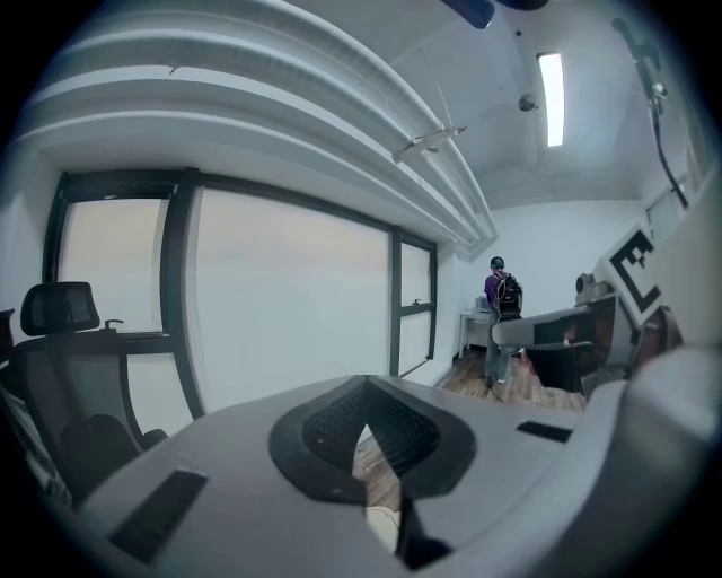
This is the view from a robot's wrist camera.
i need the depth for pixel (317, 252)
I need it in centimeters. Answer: 119.7 centimeters
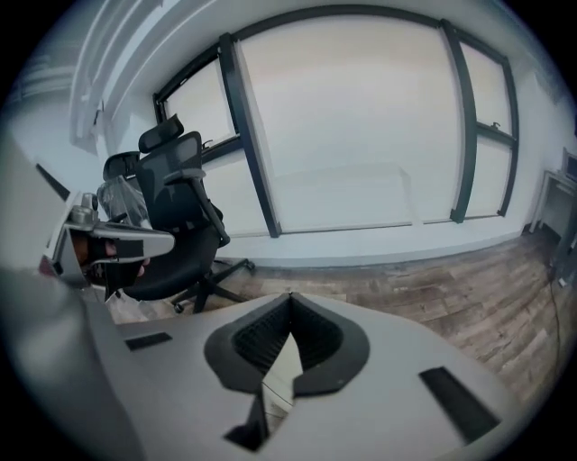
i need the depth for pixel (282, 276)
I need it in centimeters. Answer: 88.8 centimeters
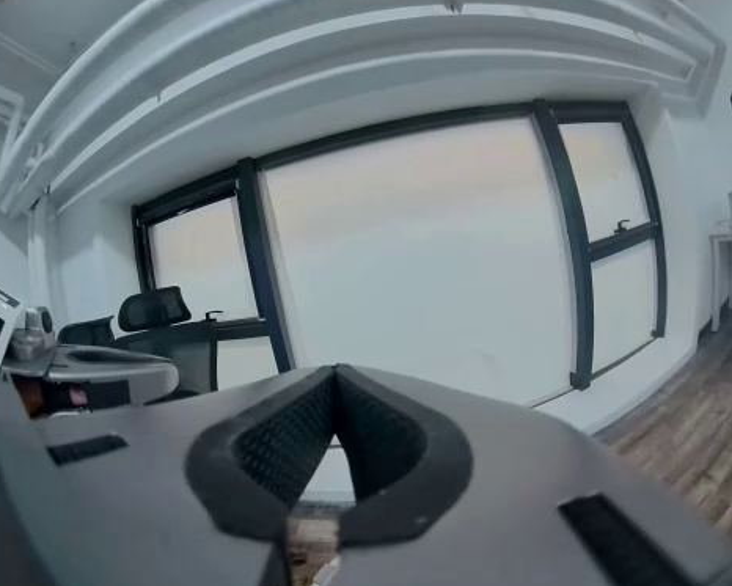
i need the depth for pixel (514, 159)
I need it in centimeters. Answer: 107.7 centimeters
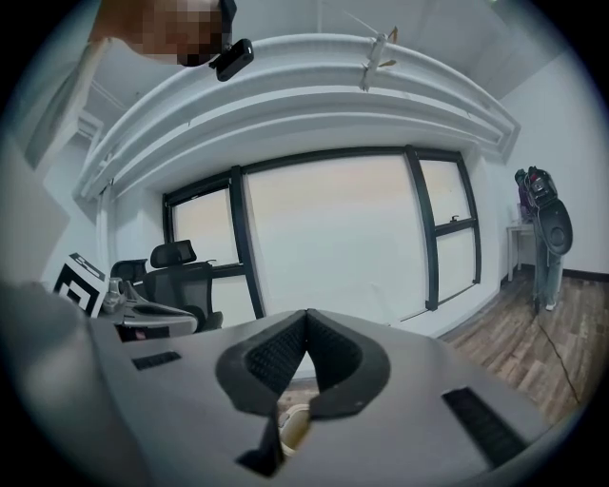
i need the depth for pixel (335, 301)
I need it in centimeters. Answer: 119.6 centimeters
